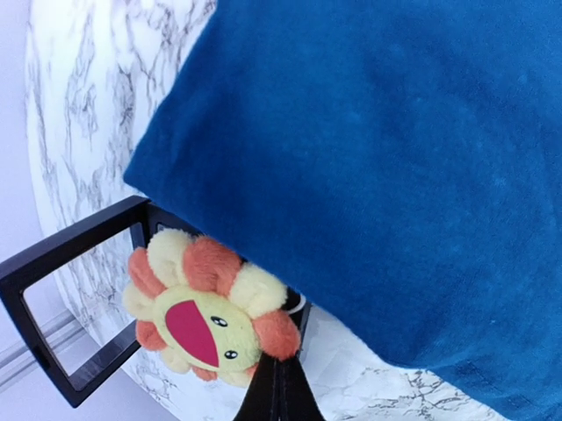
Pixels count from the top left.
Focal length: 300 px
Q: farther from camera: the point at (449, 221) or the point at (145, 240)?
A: point at (145, 240)
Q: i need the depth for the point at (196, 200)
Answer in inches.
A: 2.7
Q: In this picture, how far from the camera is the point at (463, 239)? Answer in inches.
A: 2.4
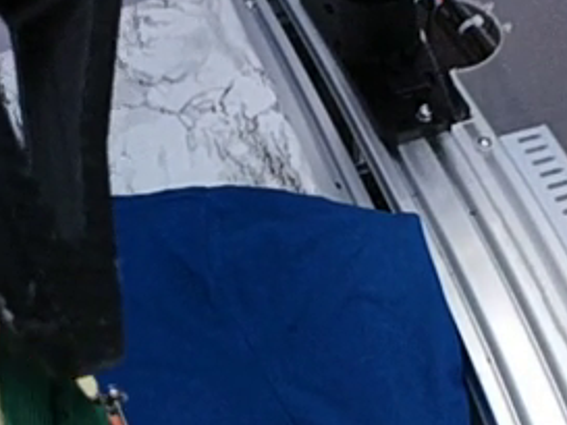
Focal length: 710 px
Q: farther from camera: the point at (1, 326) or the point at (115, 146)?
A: point at (115, 146)
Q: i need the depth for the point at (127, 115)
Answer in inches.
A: 20.7
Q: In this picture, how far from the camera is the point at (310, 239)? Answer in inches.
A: 16.9
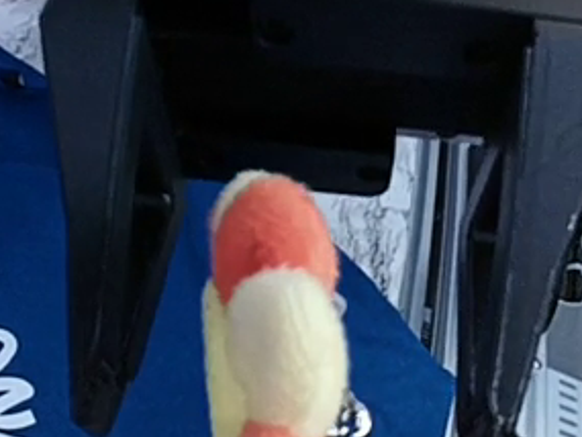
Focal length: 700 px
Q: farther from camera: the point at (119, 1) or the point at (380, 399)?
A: point at (380, 399)
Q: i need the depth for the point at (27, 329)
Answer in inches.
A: 13.5
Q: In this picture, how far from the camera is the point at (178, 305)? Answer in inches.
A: 15.1
